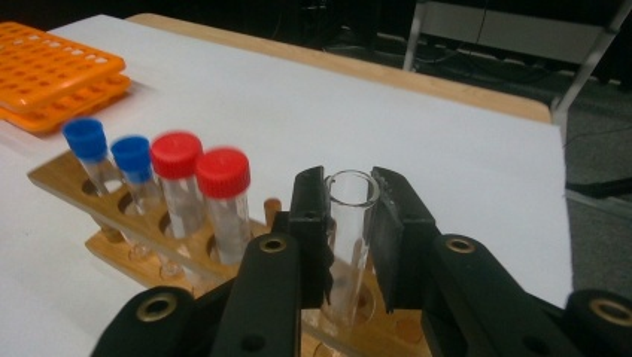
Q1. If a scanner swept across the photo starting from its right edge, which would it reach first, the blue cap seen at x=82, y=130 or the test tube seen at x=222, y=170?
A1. the test tube

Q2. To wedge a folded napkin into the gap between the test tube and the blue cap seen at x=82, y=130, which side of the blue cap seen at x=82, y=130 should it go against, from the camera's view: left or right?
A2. right

